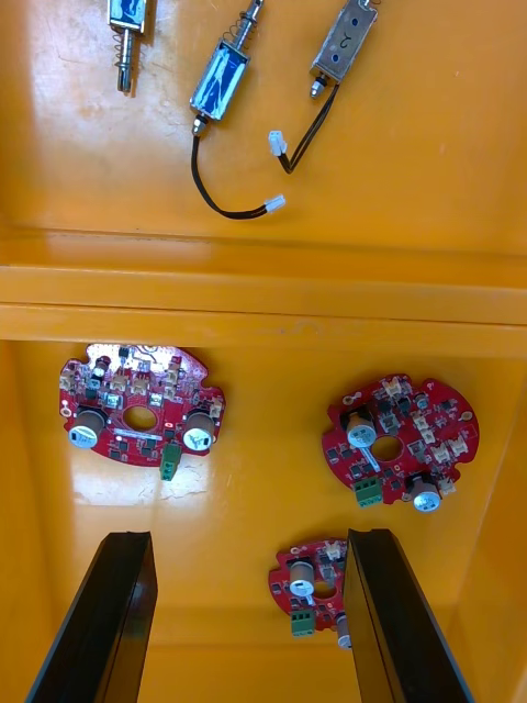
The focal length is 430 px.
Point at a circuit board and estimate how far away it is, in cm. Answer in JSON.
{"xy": [430, 428], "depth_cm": 25.2}
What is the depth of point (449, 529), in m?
0.30
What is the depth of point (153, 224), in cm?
21.9
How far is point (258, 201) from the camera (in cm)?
21.7
